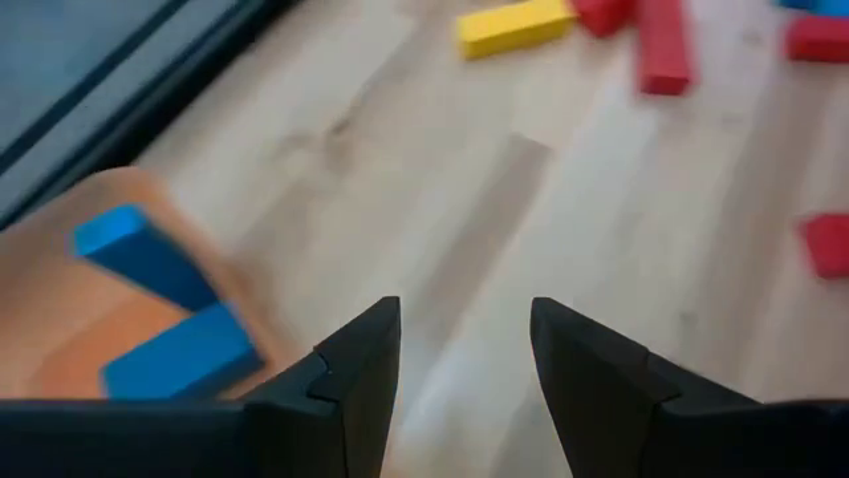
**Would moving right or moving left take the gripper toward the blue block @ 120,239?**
Left

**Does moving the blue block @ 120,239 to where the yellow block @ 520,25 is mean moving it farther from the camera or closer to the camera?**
Farther

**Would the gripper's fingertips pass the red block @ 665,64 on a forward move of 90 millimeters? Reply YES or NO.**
NO

